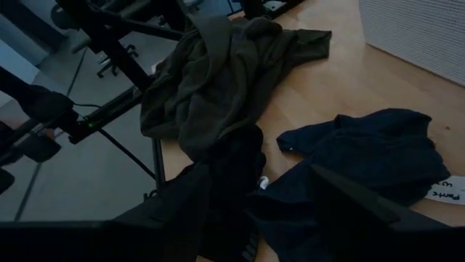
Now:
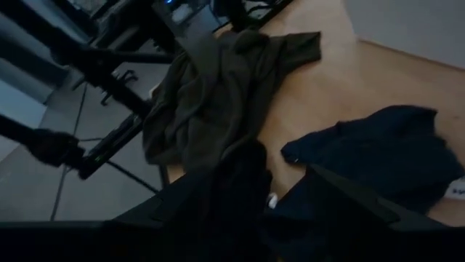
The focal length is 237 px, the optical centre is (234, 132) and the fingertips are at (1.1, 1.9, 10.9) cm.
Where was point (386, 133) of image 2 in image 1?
[381, 131]
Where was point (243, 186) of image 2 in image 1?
[236, 166]
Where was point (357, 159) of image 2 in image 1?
[352, 151]
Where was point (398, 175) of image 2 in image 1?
[388, 170]
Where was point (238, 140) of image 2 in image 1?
[237, 122]
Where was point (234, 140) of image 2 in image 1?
[233, 121]
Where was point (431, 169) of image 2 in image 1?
[418, 168]
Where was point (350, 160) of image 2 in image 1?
[345, 151]
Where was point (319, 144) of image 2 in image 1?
[316, 136]
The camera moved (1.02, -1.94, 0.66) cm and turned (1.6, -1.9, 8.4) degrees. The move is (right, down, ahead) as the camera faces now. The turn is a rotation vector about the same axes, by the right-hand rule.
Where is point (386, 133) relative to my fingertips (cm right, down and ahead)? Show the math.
Match in image 1: (381, 131)
Lens distortion: small
Corrected for the turn = (381, 131) rotated by (-1.6, 1.9, -8.4) degrees = (391, 115)
Disparity in y = 115 − 133 = -18 px
Pixels from centre = 115 − 132 = -17 px
Depth = (focal length × move down − pixels from centre × move ahead) / disparity = (237 × (-1.94) − (-17) × 0.66) / (-18) = (-459.78 − (-11.22)) / (-18) = -448.56 / (-18) = 24.9 cm
Right of the camera = (x − centre x) × depth / focal length = (386 − 234) × 24.9 / 237 = 16.0 cm
Down from the camera = (y − centre y) × depth / focal length = (133 − 132) × 24.9 / 237 = 0.1 cm
From the fingertips = (right, down, depth) − fingertips = (16.0, 0.1, 24.9) − (1.1, 1.9, 10.9) = (14.9, -1.8, 14.0) cm
Between the fingers? no
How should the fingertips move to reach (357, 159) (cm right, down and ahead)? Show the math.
Match in image 1: (352, 151)
Lens distortion: small
Corrected for the turn = (352, 151) rotated by (-1.6, 1.9, -8.4) degrees = (364, 140)
Disparity in y = 140 − 159 = -19 px
Pixels from centre = 140 − 132 = 8 px
Depth = (focal length × move down − pixels from centre × move ahead) / disparity = (237 × (-1.94) − 8 × 0.66) / (-19) = (-459.78 − 5.28) / (-19) = -465.06 / (-19) = 24.5 cm
Right of the camera ≈ 12.9 cm
Down from the camera ≈ 2.8 cm
From the fingertips = (right, down, depth) − fingertips = (12.9, 2.8, 24.5) − (1.1, 1.9, 10.9) = (11.8, 0.9, 13.6) cm
Between the fingers? no
